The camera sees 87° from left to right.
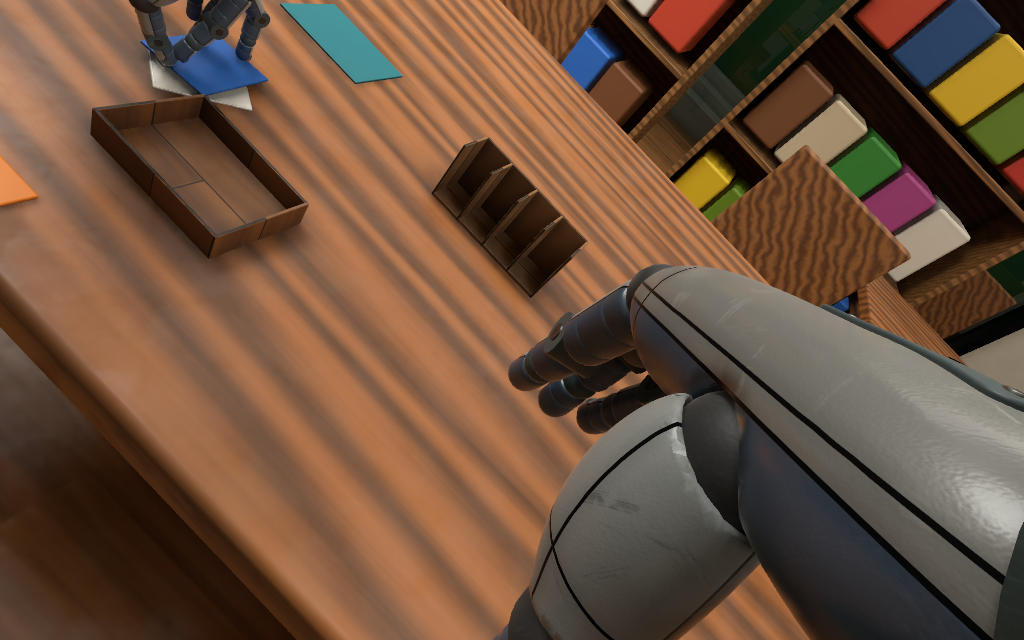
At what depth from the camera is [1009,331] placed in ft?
10.587

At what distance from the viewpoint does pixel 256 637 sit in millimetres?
904

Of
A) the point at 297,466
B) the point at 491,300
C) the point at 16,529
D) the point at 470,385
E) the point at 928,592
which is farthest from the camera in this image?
the point at 16,529

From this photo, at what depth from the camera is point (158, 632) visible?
0.837 metres

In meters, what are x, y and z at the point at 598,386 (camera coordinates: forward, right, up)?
(0.193, 0.031, -0.024)

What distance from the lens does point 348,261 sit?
1.577ft

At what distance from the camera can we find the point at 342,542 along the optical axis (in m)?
0.348

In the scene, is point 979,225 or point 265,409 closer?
point 265,409

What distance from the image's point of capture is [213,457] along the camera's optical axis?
0.332 meters

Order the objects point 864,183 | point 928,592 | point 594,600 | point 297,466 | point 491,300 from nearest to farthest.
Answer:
point 928,592 < point 594,600 < point 297,466 < point 491,300 < point 864,183

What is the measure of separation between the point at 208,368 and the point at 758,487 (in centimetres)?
37.5

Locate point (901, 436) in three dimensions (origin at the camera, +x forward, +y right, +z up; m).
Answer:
(0.057, 0.042, -0.012)

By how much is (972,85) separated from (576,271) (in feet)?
6.946

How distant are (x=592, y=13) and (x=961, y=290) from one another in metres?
2.109

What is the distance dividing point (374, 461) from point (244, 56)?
414 mm

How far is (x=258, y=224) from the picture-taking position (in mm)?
417

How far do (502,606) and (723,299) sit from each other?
362mm

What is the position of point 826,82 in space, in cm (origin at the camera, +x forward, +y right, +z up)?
(219.9, 128.9, 97.3)

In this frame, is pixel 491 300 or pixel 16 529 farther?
pixel 16 529

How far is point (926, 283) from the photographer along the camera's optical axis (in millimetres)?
2272

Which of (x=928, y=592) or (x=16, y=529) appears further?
(x=16, y=529)

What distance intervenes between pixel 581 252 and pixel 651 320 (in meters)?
0.624

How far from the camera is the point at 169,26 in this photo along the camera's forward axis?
1.681 feet
